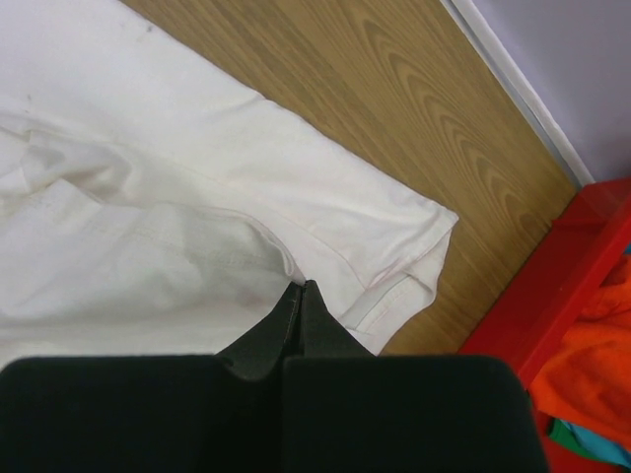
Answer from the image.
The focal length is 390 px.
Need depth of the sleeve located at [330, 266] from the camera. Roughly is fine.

Depth: 10 in.

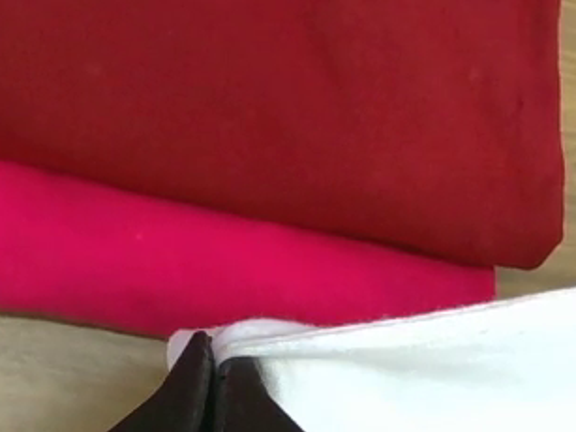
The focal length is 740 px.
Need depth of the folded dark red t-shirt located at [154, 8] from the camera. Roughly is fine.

Depth: 9 in.

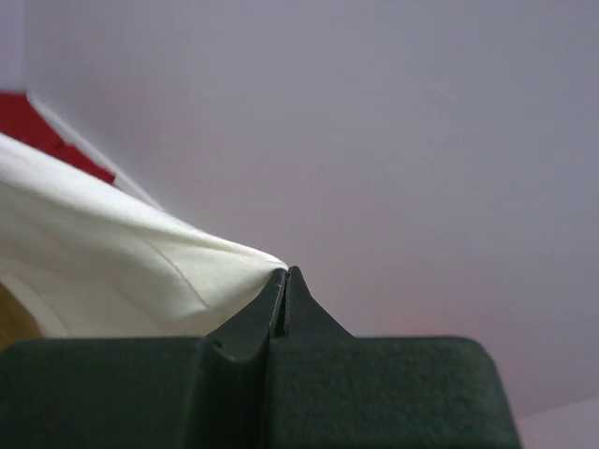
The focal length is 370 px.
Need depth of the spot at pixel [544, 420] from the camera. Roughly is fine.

Depth: 23 in.

